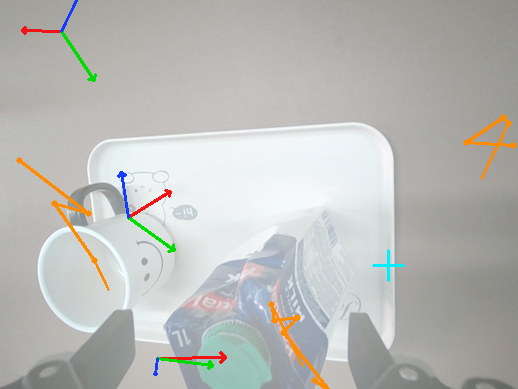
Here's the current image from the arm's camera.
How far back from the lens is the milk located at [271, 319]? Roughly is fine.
16 centimeters.
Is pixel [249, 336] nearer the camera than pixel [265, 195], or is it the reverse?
Pixel [249, 336] sits closer.
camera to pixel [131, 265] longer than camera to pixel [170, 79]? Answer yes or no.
No
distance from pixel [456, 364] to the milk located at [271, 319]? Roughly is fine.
Around 26 centimeters, point to point.
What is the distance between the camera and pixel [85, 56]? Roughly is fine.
Looks like 38 centimeters.
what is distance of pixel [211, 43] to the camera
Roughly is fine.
Depth: 34 centimeters.
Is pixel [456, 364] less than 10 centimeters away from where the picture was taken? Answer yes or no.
No
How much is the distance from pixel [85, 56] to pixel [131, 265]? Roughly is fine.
roughly 23 centimeters
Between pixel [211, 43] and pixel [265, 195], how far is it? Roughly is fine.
Around 15 centimeters.
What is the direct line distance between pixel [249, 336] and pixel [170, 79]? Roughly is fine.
They're about 28 centimeters apart.
